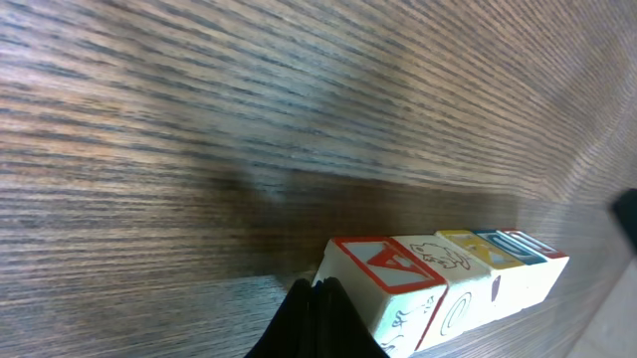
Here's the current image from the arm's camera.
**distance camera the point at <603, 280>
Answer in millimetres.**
474 mm.

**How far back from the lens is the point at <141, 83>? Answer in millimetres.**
61 mm.

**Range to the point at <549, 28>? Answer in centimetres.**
13.0 cm.

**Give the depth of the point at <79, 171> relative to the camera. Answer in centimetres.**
6.2 cm.

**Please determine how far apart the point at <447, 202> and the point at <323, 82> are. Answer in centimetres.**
8.6 cm.

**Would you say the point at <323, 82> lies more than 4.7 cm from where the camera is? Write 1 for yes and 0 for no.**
1

